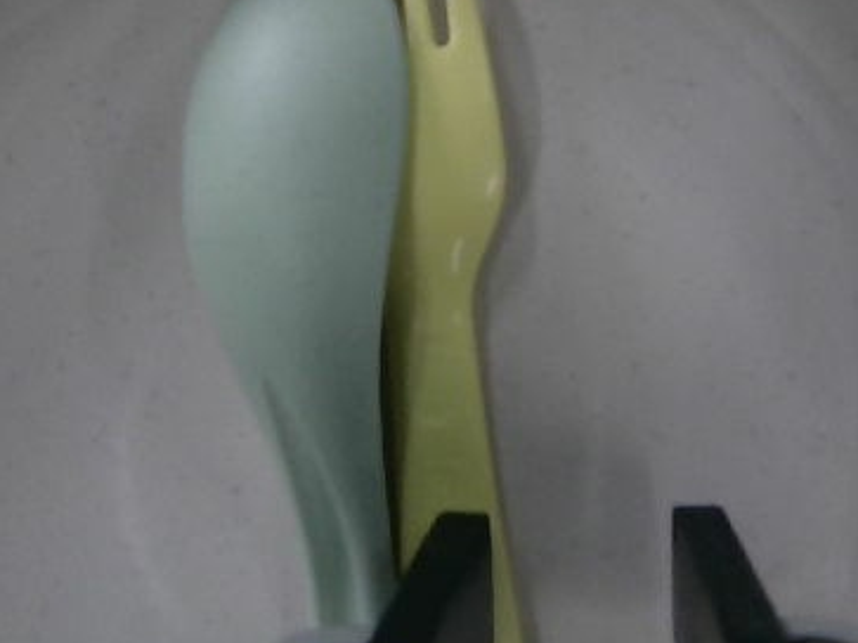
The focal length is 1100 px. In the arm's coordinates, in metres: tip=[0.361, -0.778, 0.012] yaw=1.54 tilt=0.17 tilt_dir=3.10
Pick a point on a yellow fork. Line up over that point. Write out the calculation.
Yellow fork: pixel (455, 166)
Where the gripper would land: (567, 561)
Gap right in the picture ≈ -0.015 m
Gap up in the picture ≈ 0.060 m
Picture right, in the arm's axes = (cos(yaw), sin(yaw)) = (cos(1.54), sin(1.54)) = (0.031, 1.000)
Picture up, in the arm's axes = (-sin(yaw), cos(yaw)) = (-1.000, 0.031)
Move = gap right * picture right + gap up * picture up = -0.015 * (0.031, 1.000) + 0.060 * (-1.000, 0.031) = (-0.060, -0.013) m
Goal = tip + move = (0.361, -0.778) + (-0.060, -0.013) = (0.301, -0.791) m
Length of the move = sqrt((-0.060)^2 + (-0.013)^2) = 0.061 m
Lined up already (within 0.02 m)? 0.061 >= 0.02, so no
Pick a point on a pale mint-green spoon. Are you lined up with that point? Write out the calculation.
Pale mint-green spoon: pixel (299, 95)
Where the gripper would land: (567, 561)
Gap right in the picture ≈ -0.036 m
Gap up in the picture ≈ 0.069 m
Picture right, in the arm's axes = (cos(yaw), sin(yaw)) = (cos(1.54), sin(1.54)) = (0.031, 1.000)
Picture up, in the arm's axes = (-sin(yaw), cos(yaw)) = (-1.000, 0.031)
Move = gap right * picture right + gap up * picture up = -0.036 * (0.031, 1.000) + 0.069 * (-1.000, 0.031) = (-0.070, -0.034) m
Goal = tip + move = (0.361, -0.778) + (-0.070, -0.034) = (0.291, -0.812) m
Length of the move = sqrt((-0.070)^2 + (-0.034)^2) = 0.078 m
Lined up (within 0.02 m)? 0.078 >= 0.02, so no
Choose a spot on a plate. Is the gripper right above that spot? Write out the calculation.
Plate: pixel (797, 294)
Where the gripper would land: (567, 561)
Gap right in the picture ≈ 0.036 m
Gap up in the picture ≈ 0.040 m
Picture right, in the arm's axes = (cos(yaw), sin(yaw)) = (cos(1.54), sin(1.54)) = (0.031, 1.000)
Picture up, in the arm's axes = (-sin(yaw), cos(yaw)) = (-1.000, 0.031)
Move = gap right * picture right + gap up * picture up = 0.036 * (0.031, 1.000) + 0.040 * (-1.000, 0.031) = (-0.039, 0.037) m
Goal = tip + move = (0.361, -0.778) + (-0.039, 0.037) = (0.322, -0.741) m
Length of the move = sqrt((-0.039)^2 + 0.037^2) = 0.054 m
Lined up (within 0.02 m)? 0.054 >= 0.02, so no
